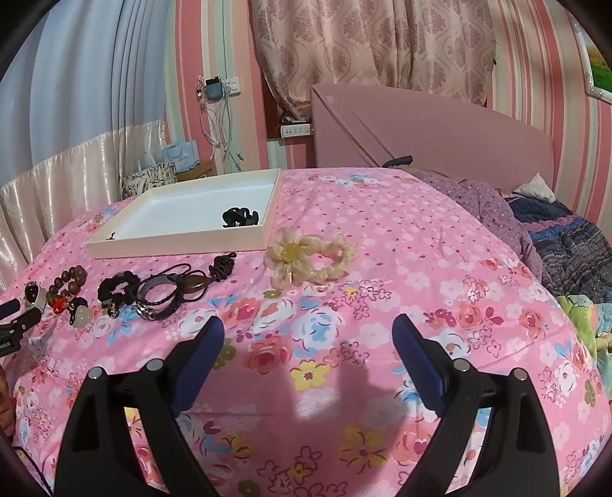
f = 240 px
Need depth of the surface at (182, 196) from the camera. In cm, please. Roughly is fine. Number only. 47
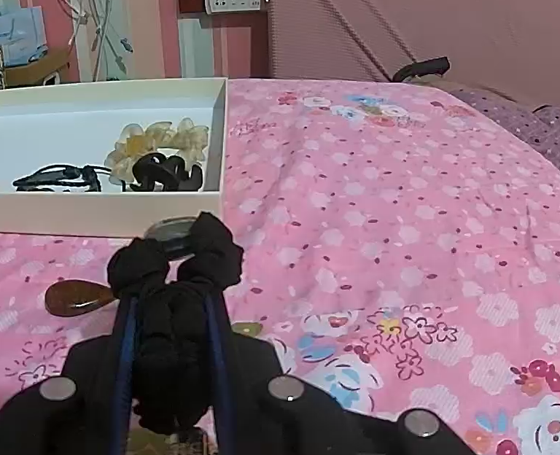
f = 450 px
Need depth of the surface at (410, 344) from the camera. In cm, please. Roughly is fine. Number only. 21
